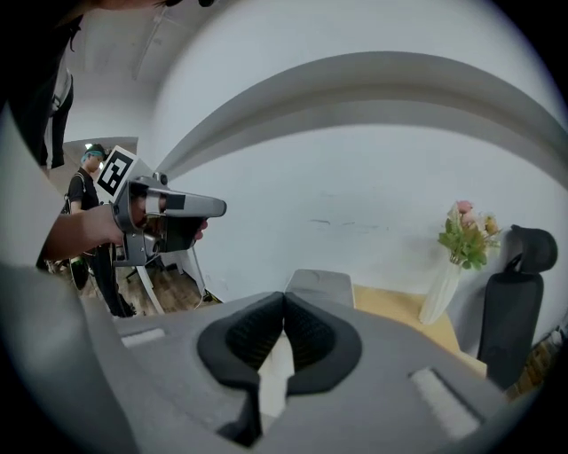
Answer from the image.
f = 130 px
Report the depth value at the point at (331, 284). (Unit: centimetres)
39.5 centimetres
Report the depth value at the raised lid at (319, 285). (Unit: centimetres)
39.1 centimetres
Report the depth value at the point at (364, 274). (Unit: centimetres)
46.9 centimetres
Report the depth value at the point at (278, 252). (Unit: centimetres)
65.2 centimetres
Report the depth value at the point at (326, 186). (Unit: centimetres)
47.5 centimetres
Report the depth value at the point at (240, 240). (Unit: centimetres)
77.2 centimetres
